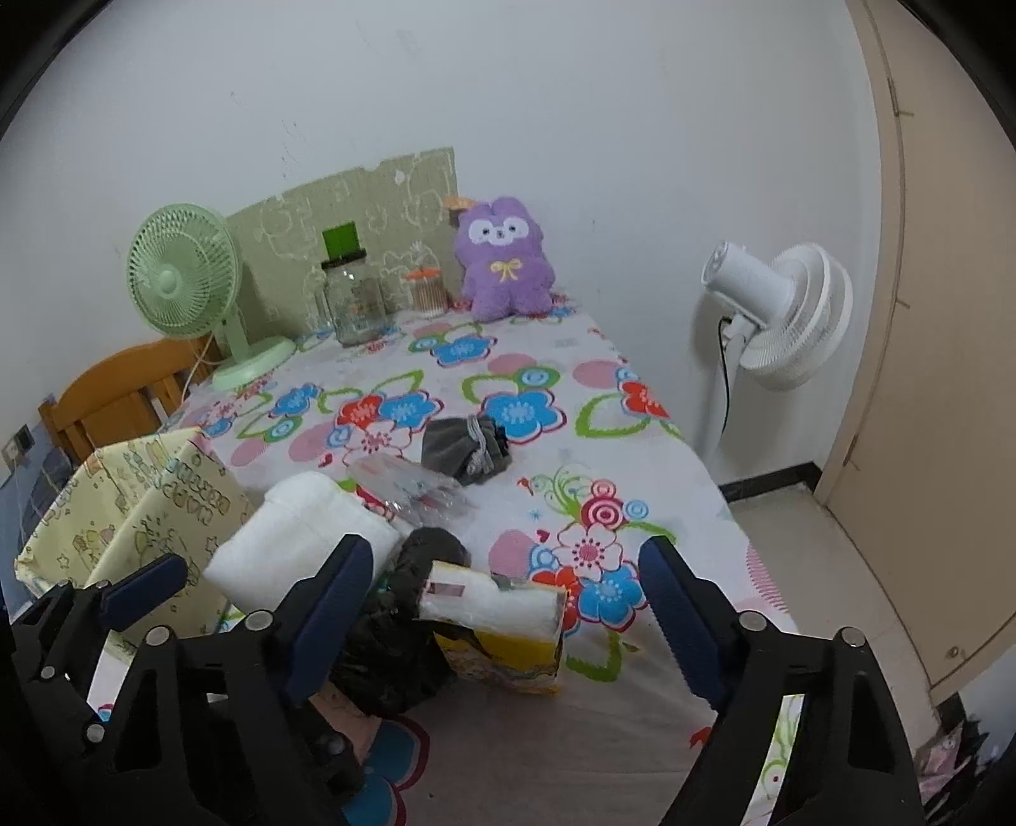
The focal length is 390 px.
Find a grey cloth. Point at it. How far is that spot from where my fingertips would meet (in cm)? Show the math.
Where the fingertips would meet: pixel (508, 543), depth ≈ 12.9 cm
Grey cloth: pixel (467, 451), depth ≈ 26.1 cm
Ahead = object depth − fingertip depth = 26.1 − 12.9 = 13.2 cm
Right of the fingertips ≈ -2.6 cm
Down from the fingertips ≈ -2.6 cm
Distance = √(ahead² + right² + down²) = √(13.2² + (-2.6)² + (-2.6)²) = 13.7 cm
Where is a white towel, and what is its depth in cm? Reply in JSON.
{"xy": [305, 517], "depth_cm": 17.6}
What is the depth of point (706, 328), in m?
0.74
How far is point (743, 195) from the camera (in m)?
0.58
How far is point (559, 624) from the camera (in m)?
0.12
